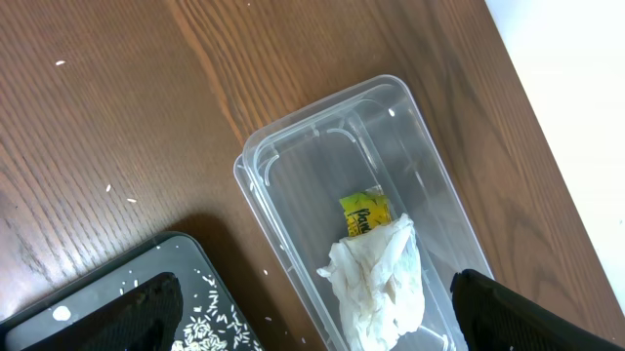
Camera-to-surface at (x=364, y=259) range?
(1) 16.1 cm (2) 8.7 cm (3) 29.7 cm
(3) 29.7 cm
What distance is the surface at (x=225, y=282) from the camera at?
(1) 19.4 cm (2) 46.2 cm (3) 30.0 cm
(3) 30.0 cm
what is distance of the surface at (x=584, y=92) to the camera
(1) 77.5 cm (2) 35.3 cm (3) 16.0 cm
(2) 35.3 cm
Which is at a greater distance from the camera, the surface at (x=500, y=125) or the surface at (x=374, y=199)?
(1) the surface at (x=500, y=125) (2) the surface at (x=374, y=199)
(1) the surface at (x=500, y=125)
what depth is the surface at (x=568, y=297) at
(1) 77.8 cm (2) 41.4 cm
(2) 41.4 cm
